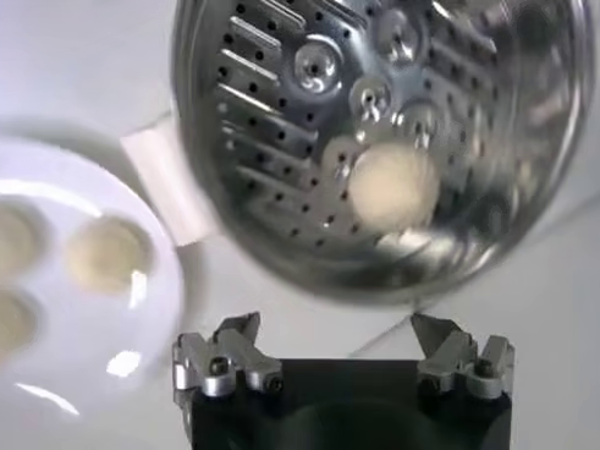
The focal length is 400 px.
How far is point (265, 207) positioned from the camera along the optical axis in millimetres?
346

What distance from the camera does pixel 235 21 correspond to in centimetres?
31.1

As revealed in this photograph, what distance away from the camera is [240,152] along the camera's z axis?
333mm

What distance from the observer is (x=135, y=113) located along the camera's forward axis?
438 mm

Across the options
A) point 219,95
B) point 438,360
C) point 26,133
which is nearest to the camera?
point 438,360

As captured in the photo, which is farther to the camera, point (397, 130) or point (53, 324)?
point (53, 324)

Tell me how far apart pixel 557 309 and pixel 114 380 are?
52.4cm

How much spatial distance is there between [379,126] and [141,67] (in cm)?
26.4

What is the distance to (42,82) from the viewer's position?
16.29 inches

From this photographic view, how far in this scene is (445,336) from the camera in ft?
0.595

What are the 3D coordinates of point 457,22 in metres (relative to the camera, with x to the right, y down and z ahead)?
(0.140, -0.179, 0.346)

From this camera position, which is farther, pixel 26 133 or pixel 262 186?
pixel 26 133

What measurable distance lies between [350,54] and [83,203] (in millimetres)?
314

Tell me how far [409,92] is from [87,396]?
0.489 meters

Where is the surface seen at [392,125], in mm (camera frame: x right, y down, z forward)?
(83, -89, 354)

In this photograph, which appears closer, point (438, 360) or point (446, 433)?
point (446, 433)

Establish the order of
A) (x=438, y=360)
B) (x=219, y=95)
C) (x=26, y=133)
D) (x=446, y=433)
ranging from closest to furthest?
(x=446, y=433) < (x=438, y=360) < (x=219, y=95) < (x=26, y=133)

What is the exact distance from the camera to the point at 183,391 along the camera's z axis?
0.511 feet

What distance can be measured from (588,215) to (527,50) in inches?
11.18

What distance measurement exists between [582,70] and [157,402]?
561 millimetres

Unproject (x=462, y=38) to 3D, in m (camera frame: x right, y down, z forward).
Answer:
(0.145, -0.166, 0.349)

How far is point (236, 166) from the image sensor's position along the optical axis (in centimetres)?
33.4

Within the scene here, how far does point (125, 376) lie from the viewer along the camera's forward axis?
1.585 ft
